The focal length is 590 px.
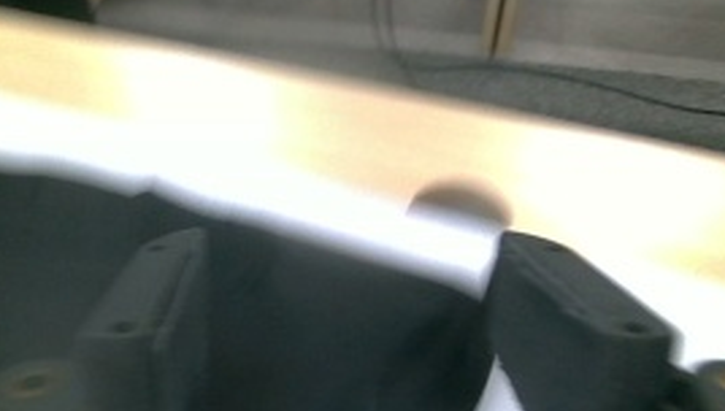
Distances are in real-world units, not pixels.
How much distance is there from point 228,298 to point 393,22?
150.6cm

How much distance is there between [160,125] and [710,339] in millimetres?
303

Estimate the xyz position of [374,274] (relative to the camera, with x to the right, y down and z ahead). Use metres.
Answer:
(0.005, 0.030, 0.255)

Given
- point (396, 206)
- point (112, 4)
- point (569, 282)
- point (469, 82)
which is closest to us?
point (569, 282)

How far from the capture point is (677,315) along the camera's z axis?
0.791 feet

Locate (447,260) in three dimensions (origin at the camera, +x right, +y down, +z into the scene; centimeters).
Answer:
(3.6, 2.4, 26.1)

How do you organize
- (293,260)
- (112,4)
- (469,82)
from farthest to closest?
(112,4) → (469,82) → (293,260)

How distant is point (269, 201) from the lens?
0.288 meters

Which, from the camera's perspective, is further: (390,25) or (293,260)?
(390,25)

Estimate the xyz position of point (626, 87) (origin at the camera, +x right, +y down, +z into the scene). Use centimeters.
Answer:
(60.4, -27.0, 145.0)

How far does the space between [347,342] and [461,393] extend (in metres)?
0.046

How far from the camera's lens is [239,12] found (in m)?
1.684

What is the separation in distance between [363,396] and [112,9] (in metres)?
1.814

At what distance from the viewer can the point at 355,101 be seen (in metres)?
0.372

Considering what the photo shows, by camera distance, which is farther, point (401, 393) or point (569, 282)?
point (401, 393)

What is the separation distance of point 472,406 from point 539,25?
155.9cm

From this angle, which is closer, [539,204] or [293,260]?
[293,260]

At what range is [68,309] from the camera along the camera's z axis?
0.238 metres

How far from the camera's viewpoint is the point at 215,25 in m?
1.647

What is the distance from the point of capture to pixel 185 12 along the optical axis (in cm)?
169.4

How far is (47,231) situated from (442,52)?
138.9cm

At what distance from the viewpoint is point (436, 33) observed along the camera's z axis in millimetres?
1611

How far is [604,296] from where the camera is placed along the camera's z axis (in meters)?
0.081
